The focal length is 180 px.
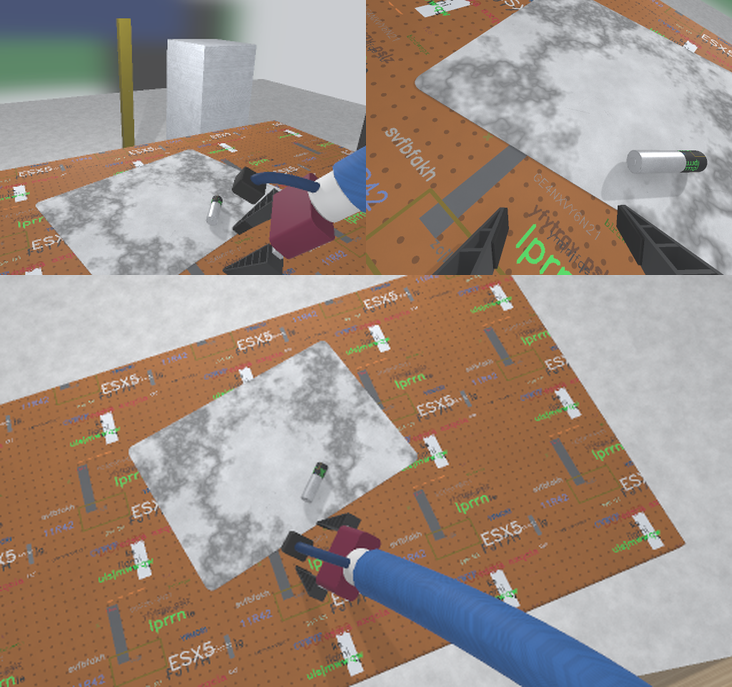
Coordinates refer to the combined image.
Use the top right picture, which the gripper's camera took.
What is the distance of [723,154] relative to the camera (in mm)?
202

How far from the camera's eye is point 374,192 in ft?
0.389

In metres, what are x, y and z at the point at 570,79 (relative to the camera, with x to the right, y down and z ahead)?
(0.024, -0.067, 0.207)

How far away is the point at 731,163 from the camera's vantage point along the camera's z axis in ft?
0.649

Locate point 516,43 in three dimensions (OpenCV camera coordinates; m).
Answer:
(-0.040, -0.115, 0.218)

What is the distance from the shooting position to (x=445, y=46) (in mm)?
193

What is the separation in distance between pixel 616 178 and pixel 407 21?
27.6 centimetres

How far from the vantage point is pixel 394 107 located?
14.9 cm

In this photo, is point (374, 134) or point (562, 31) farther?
point (562, 31)

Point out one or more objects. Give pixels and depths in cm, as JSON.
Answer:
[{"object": "battery", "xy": [665, 161], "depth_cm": 15.4}]

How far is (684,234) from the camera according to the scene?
148 mm

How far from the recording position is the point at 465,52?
194 mm

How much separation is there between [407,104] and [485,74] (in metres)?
0.074

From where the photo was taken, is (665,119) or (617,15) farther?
(617,15)

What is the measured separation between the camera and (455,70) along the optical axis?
0.587 feet

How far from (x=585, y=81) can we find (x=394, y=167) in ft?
0.645

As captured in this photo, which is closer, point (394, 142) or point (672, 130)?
point (394, 142)
